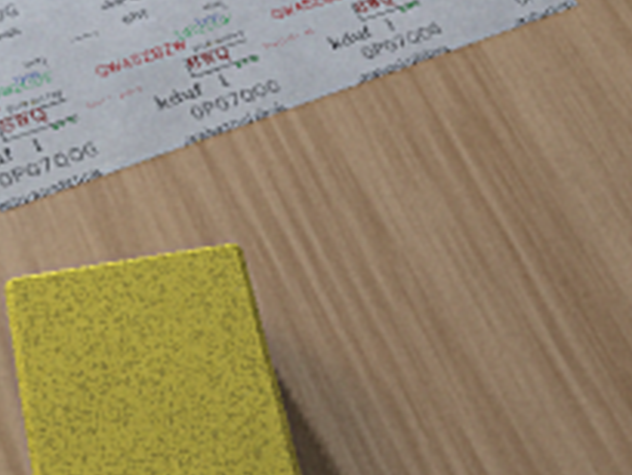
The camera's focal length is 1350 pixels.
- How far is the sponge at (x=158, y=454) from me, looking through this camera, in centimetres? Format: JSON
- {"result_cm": 32.8}
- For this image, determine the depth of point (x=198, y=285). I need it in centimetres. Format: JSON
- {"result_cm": 35.6}
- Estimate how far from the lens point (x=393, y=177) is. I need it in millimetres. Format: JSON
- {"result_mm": 423}
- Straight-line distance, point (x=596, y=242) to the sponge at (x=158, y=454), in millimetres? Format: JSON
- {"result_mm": 160}
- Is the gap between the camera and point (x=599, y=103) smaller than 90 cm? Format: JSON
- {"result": true}
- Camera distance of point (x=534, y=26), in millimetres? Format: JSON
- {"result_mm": 465}
